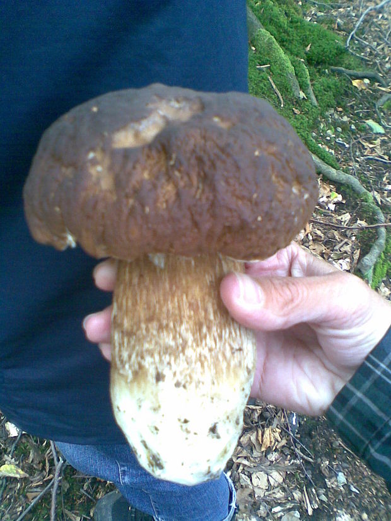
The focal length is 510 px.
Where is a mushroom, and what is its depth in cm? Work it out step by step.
Location: (172, 251)
Edges: (159, 84), (188, 481)
Span in the image = sqrt((188 - 159)**2 + (481 - 84)**2) = 398 px
Physical span ~ 19.5 cm
Depth = focal length * physical span / span in the image = 510 * 19.5 / 398 = 25.0 cm
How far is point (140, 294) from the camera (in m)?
0.279
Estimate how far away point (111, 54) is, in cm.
31.5
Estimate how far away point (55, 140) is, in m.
0.246
